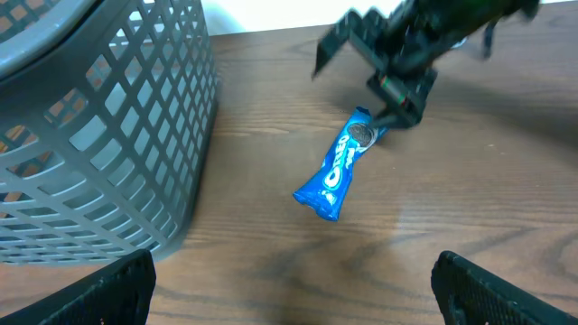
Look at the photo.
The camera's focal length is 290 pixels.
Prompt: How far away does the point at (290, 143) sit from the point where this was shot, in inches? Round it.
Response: approximately 18 in

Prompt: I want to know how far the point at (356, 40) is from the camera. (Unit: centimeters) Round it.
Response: approximately 28 cm

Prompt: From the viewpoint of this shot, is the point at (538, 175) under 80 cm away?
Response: yes

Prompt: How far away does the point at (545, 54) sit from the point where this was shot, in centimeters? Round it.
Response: approximately 52 cm

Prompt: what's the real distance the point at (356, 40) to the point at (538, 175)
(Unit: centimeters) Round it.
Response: approximately 31 cm

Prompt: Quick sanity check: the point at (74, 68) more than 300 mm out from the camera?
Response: no

